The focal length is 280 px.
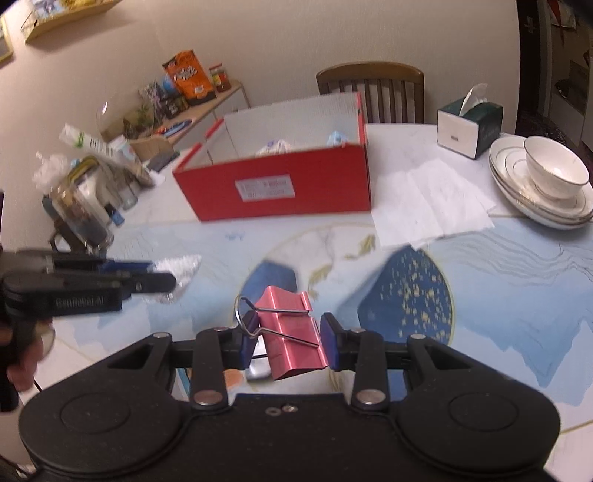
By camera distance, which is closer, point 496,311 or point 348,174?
point 496,311

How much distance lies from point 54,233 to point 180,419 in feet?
2.215

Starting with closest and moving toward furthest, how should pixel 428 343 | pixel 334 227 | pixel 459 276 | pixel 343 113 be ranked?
1. pixel 428 343
2. pixel 459 276
3. pixel 334 227
4. pixel 343 113

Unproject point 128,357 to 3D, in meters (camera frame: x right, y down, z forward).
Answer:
(-0.052, 0.033, 0.072)

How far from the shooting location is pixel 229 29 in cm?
89.3

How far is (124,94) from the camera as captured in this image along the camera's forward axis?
31.71 inches

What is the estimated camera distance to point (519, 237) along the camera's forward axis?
0.271 m

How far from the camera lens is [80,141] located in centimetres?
43.7

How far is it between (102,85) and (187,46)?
477mm

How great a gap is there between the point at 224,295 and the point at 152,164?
0.583 m

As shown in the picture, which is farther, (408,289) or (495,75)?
(495,75)

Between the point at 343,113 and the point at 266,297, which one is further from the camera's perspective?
the point at 343,113

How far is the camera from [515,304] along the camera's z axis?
22.3 centimetres

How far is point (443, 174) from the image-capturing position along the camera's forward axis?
1.249ft

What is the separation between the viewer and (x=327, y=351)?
11.4cm

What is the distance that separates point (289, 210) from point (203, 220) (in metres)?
0.156

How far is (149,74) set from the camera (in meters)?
0.952

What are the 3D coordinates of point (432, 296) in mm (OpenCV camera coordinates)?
(150, 46, 264)

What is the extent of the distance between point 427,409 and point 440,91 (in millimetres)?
1278

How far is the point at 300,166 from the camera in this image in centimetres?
32.9

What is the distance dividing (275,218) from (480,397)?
380 mm

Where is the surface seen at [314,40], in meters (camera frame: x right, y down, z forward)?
(0.094, -0.875, 0.891)

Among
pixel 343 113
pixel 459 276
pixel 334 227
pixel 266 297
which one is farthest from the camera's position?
pixel 343 113
